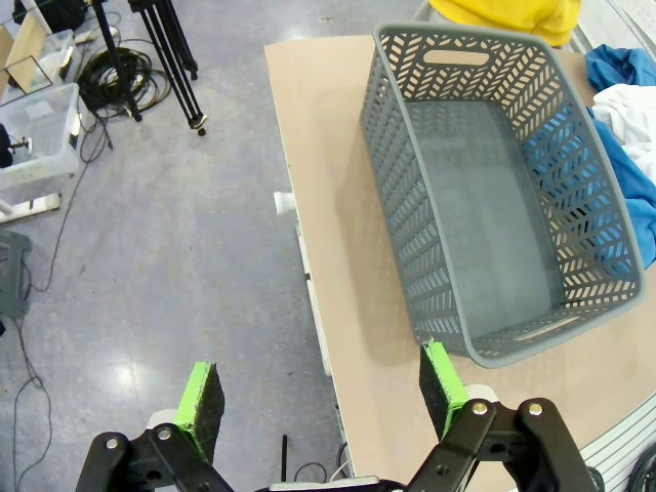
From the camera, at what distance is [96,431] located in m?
1.031

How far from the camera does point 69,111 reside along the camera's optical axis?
115.0 cm

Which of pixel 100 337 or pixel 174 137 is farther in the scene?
pixel 174 137

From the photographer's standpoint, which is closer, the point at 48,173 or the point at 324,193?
the point at 324,193

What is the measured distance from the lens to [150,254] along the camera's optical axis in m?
1.210

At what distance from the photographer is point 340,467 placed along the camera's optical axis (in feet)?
3.348

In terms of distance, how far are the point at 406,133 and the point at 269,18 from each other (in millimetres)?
1642

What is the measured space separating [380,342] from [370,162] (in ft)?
0.629

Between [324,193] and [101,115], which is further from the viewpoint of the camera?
[101,115]

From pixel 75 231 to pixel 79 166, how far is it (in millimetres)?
281

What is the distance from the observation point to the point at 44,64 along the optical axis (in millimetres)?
1248

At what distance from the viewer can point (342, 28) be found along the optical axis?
61.11 inches

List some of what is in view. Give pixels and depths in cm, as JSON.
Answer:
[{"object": "glossy grey floor", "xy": [134, 255], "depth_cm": 120.3}]

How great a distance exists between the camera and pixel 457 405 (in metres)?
0.095

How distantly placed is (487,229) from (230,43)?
1.541 meters

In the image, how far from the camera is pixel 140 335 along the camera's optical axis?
114.0 centimetres

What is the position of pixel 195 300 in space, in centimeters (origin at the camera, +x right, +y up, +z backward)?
(-44.3, -17.6, -119.0)

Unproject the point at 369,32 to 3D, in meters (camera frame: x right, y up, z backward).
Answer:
(0.204, 1.033, -1.561)
